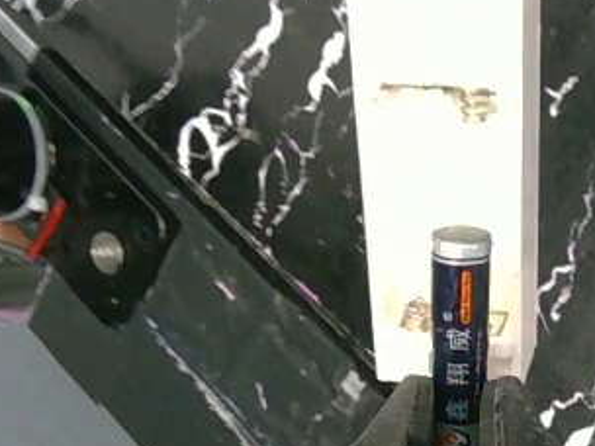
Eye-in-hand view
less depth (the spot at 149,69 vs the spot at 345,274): spot at 345,274
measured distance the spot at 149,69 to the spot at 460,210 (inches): 12
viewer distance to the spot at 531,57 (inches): 5
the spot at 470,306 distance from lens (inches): 5
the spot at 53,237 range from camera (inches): 18
